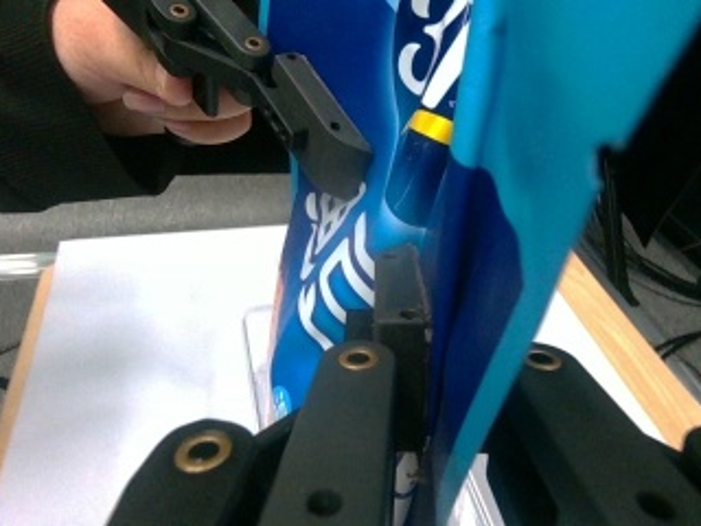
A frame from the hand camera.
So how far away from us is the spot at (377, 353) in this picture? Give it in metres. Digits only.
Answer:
0.074
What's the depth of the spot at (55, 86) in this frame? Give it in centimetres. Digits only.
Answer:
22.7
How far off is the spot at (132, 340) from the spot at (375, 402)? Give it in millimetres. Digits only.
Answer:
408
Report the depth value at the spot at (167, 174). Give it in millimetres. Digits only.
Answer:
288
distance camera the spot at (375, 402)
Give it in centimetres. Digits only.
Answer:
6.4
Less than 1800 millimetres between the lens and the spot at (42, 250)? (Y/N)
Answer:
Y
